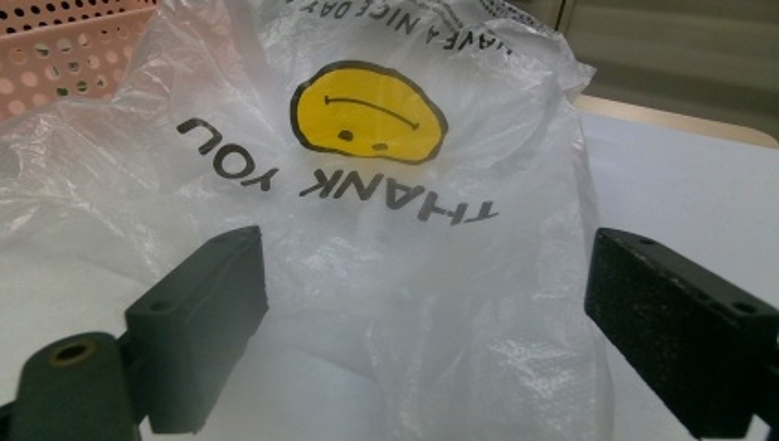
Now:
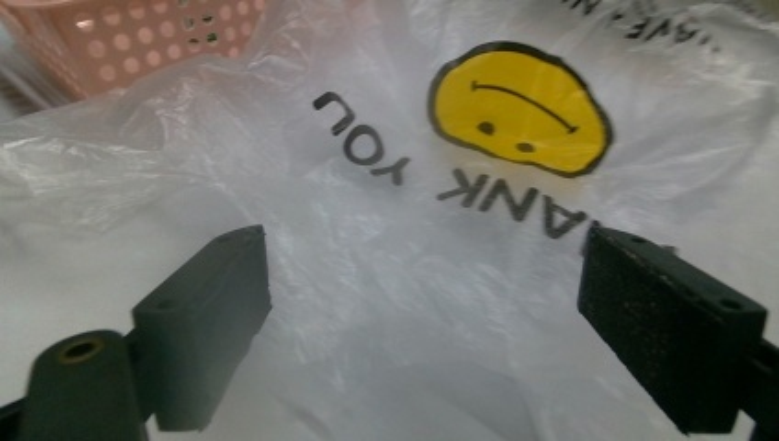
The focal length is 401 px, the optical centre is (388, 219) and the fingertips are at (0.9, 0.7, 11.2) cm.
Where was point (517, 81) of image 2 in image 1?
[362, 92]
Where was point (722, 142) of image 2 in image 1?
[523, 119]
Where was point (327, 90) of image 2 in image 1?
[192, 117]
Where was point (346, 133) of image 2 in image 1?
[214, 152]
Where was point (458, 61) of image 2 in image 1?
[310, 81]
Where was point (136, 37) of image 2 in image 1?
out of view
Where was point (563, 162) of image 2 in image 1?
[411, 154]
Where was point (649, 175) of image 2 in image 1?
[473, 152]
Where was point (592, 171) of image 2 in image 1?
[434, 157]
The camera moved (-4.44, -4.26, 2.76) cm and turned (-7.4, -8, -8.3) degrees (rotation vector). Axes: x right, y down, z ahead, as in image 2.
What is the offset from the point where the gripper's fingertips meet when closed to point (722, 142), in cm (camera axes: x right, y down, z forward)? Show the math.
In image 1: (523, 119)
Lens distortion: small
Without the rotation = (523, 119) rotated by (7.4, 8, 8.3) degrees = (615, 81)
Shift in x = 615 - 722 = -107 px
Pixels from centre = 615 - 388 = 227 px
Depth = (focal length × move right - pixels from centre × move ahead) / shift = (401 × (-4.44) - 227 × 2.76) / (-107) = (-1780.44 - 626.52) / (-107) = -2406.96 / (-107) = 22.5 cm
Right of the camera ≈ 19.0 cm
Down from the camera ≈ -4.4 cm
From the fingertips = (right, down, depth) - fingertips = (19.0, -4.4, 22.5) - (0.9, 0.7, 11.2) = (18.1, -5.1, 11.3) cm
If I closed now, would that point be between the fingertips? no
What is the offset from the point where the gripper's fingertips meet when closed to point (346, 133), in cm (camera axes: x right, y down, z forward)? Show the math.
In image 1: (214, 152)
Lens distortion: small
Without the rotation = (214, 152) rotated by (7.4, 8, 8.3) degrees = (287, 82)
Shift in x = 287 - 346 = -59 px
Pixels from centre = 287 - 388 = -101 px
Depth = (focal length × move right - pixels from centre × move ahead) / shift = (401 × (-4.44) - (-101) × 2.76) / (-59) = (-1780.44 - (-278.76)) / (-59) = -1501.68 / (-59) = 25.5 cm
Right of the camera = (x - centre x) × depth / focal length = (346 - 388) × 25.5 / 401 = -2.7 cm
Down from the camera = (y - centre y) × depth / focal length = (133 - 219) × 25.5 / 401 = -5.5 cm
From the fingertips = (right, down, depth) - fingertips = (-2.7, -5.5, 25.5) - (0.9, 0.7, 11.2) = (-3.6, -6.2, 14.3) cm
If I closed now, would that point be between the fingertips? no
